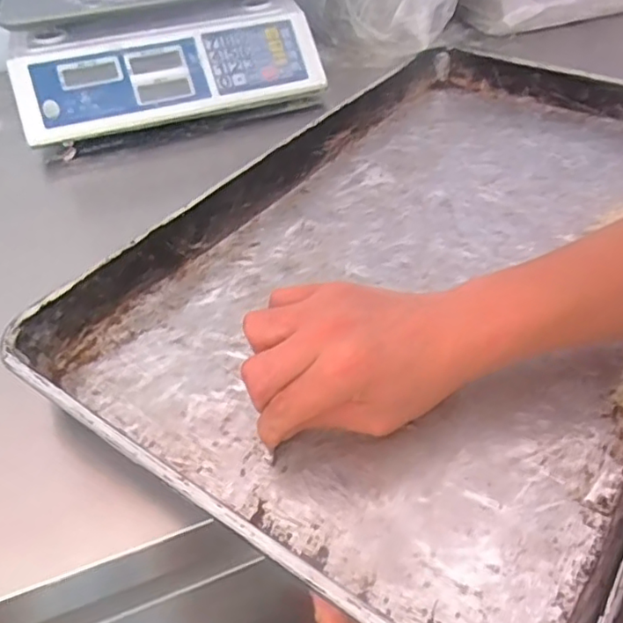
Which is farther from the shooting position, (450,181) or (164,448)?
(450,181)

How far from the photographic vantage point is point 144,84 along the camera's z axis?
28.02 inches

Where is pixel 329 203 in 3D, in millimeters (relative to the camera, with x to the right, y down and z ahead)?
(19, -104, 582)

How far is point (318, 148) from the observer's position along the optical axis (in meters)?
0.637

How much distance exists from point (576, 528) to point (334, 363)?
165 millimetres

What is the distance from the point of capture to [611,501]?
1.095 ft

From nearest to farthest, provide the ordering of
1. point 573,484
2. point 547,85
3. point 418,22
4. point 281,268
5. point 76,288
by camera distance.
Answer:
point 573,484 → point 76,288 → point 281,268 → point 547,85 → point 418,22

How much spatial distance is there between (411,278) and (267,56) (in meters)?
0.386

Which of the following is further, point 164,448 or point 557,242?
point 557,242

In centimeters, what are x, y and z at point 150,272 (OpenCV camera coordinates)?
(-12.7, -3.1, 50.4)

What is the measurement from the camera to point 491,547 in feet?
1.064

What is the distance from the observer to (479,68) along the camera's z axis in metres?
0.716

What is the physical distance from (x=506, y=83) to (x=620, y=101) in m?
0.136

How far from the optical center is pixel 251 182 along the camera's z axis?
0.574 meters

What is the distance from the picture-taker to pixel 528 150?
0.622 metres

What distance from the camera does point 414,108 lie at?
71.1 centimetres

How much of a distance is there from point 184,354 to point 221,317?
0.044 metres

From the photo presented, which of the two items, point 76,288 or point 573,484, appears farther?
point 76,288

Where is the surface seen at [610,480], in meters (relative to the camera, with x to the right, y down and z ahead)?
(0.179, 0.102, 0.342)

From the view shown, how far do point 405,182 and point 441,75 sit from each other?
231 millimetres

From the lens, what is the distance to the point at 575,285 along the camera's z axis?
34.7 cm

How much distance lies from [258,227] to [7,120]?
41.4 centimetres

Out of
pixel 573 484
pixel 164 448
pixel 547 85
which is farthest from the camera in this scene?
pixel 547 85
